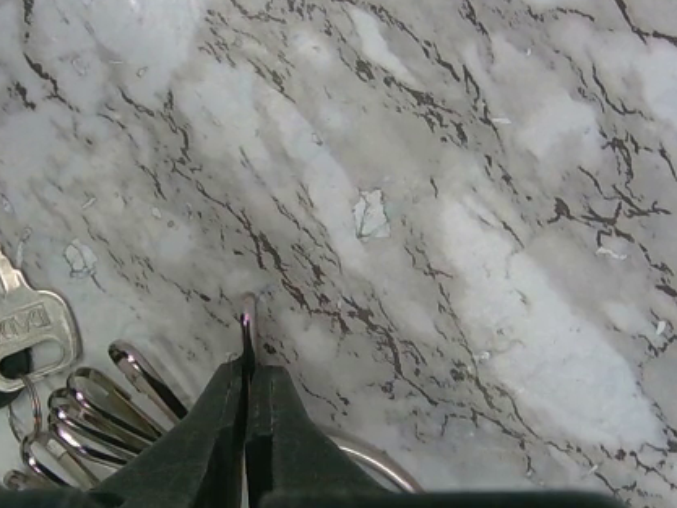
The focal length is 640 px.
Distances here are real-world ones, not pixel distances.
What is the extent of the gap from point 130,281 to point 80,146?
0.033m

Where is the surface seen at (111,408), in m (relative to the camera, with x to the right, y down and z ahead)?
(-0.054, 0.037, 0.147)

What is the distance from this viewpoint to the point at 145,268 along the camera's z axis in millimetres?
146

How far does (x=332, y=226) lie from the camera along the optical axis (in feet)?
0.484

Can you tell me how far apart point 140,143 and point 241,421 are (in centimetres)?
7.1

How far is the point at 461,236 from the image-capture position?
149 millimetres

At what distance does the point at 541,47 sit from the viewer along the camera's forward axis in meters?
0.146

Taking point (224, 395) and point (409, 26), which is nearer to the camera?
point (224, 395)

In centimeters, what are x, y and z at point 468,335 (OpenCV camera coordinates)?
(3.0, 1.9, 15.2)

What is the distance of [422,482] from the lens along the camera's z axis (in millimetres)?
155

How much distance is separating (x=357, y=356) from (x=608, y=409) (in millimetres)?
61

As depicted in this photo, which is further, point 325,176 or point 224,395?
point 325,176

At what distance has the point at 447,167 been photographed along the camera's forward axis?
0.148m

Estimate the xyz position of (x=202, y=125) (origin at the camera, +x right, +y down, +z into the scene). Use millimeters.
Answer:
(-31, -29, 144)

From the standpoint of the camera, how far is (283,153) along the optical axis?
5.73 inches

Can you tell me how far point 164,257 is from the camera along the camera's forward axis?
14.6cm

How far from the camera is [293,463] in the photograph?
0.278 feet

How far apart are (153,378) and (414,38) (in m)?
0.098

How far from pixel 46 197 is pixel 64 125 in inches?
0.66

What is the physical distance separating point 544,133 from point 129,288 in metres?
0.101
